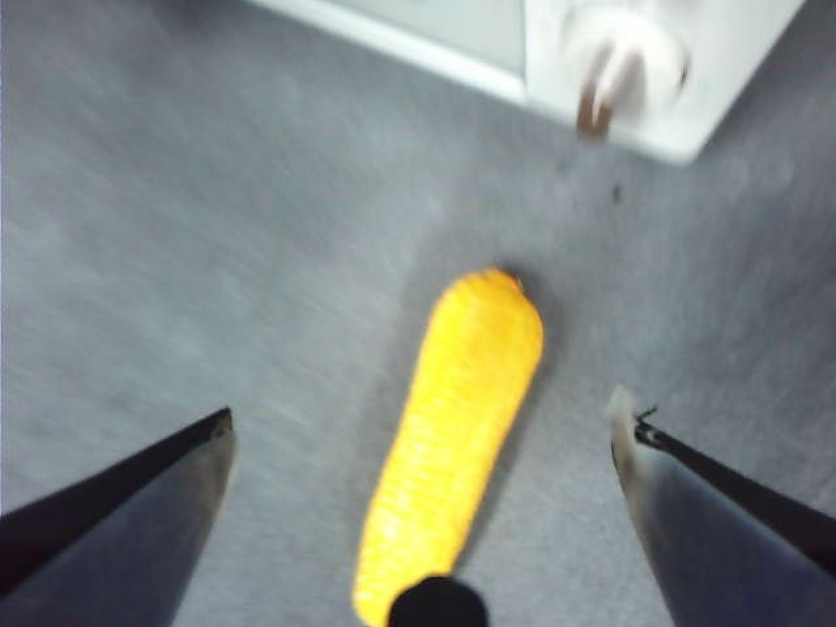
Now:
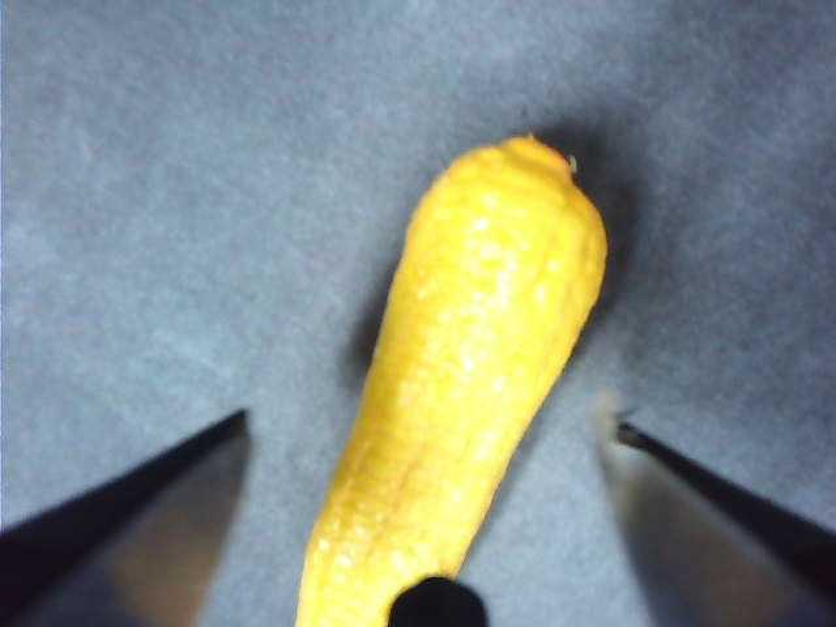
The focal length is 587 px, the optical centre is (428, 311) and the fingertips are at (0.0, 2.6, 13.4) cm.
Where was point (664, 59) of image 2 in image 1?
[573, 232]
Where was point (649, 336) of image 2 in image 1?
[580, 388]
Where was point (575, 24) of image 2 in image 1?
[522, 216]
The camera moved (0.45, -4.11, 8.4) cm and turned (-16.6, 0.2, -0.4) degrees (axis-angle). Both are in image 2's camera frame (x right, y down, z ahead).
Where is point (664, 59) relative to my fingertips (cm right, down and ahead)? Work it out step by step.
In image 1: (573, 232)
Lens distortion: small
Without the rotation = (573, 232) rotated by (16.6, -0.2, 0.4) degrees = (585, 48)
Shift in x = 585 - 664 = -79 px
Pixels from centre = 585 - 428 = 157 px
Depth = (focal length * move right - pixels from centre * move ahead) / shift = (587 * 0.45 - 157 * 8.4) / (-79) = (264.15 - 1318.8) / (-79) = -1054.65 / (-79) = 13.4 cm
Right of the camera = (x - centre x) * depth / focal length = (664 - 428) * 13.4 / 587 = 5.4 cm
Down from the camera = (y - centre y) * depth / focal length = (59 - 311) * 13.4 / 587 = -5.8 cm
Offset = (right, down, depth) - fingertips = (5.4, -5.8, 13.4) - (0.0, 2.6, 13.4) = (5.4, -8.4, 0.0) cm
Between the fingers? no
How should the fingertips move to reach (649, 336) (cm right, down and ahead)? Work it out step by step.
In image 1: (580, 388)
Lens distortion: small
Without the rotation = (580, 388) rotated by (16.6, -0.2, 0.4) degrees = (578, 218)
Shift in y = 218 - 336 = -118 px
Pixels from centre = 218 - 311 = -93 px
Depth = (focal length * move down - pixels from centre * move ahead) / shift = (587 * (-4.11) - (-93) * 8.4) / (-118) = (-2412.57 - (-781.2)) / (-118) = -1631.37 / (-118) = 13.8 cm
Right of the camera = (x - centre x) * depth / focal length = (649 - 428) * 13.8 / 587 = 5.2 cm
Down from the camera = (y - centre y) * depth / focal length = (336 - 311) * 13.8 / 587 = 0.6 cm
Offset = (right, down, depth) - fingertips = (5.2, 0.6, 13.8) - (0.0, 2.6, 13.4) = (5.2, -2.0, 0.4) cm
Between the fingers? no
